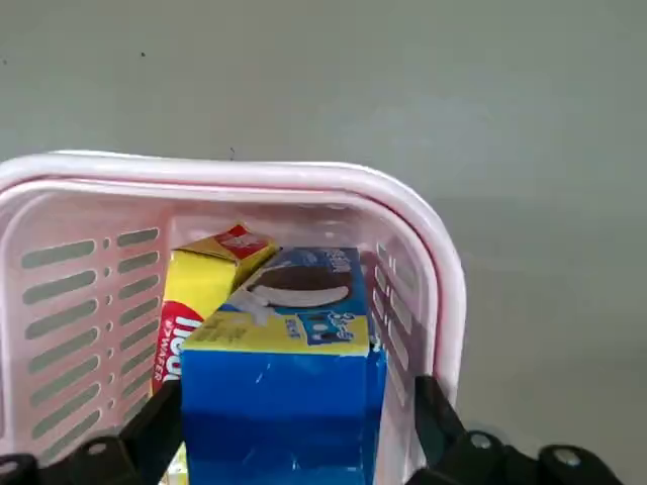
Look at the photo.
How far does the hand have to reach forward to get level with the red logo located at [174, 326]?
5.4 centimetres ahead.
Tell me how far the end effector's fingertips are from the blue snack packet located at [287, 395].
The gap is 3.6 centimetres.
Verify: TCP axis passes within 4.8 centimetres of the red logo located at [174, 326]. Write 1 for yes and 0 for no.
0
